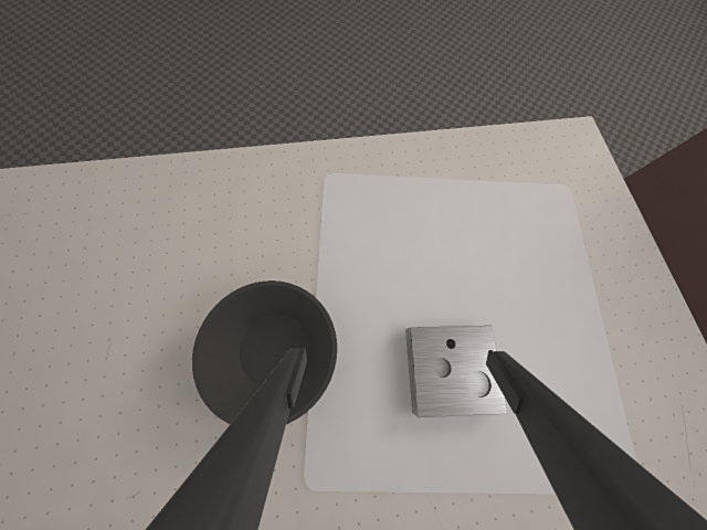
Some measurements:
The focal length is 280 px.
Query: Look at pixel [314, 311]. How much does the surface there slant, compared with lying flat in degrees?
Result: 56
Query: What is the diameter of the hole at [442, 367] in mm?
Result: 15
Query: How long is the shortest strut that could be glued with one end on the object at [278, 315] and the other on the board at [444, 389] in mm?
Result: 65
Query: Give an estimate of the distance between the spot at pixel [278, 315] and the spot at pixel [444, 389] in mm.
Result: 154
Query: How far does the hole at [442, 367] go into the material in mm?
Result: 6
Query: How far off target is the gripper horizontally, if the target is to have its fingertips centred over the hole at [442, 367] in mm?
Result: 67
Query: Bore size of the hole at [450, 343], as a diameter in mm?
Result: 8
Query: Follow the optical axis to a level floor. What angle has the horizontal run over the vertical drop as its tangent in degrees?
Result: 18
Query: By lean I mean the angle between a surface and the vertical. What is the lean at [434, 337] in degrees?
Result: 90
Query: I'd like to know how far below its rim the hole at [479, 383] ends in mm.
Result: 4
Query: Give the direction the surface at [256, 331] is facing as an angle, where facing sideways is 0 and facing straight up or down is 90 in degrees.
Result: 89
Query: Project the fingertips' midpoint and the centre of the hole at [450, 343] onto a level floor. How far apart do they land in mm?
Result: 76
